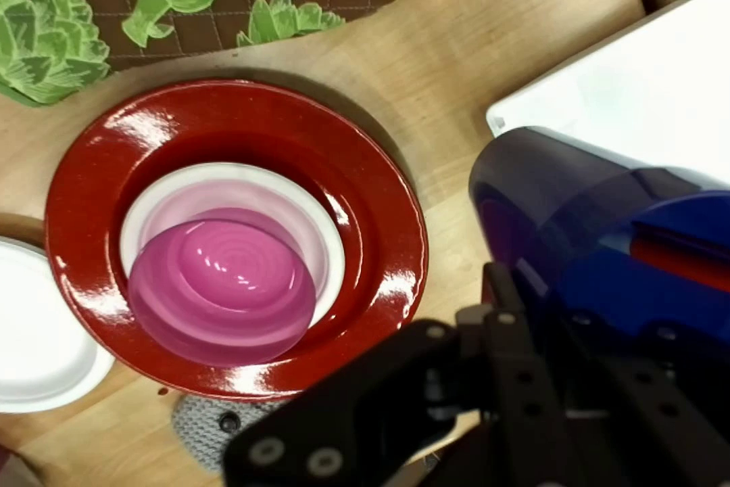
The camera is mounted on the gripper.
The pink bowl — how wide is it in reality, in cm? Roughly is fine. My estimate is 12 centimetres.
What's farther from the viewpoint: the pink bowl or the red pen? Looks like the pink bowl.
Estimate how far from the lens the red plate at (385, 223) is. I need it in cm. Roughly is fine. Roughly 36 centimetres from the viewpoint.
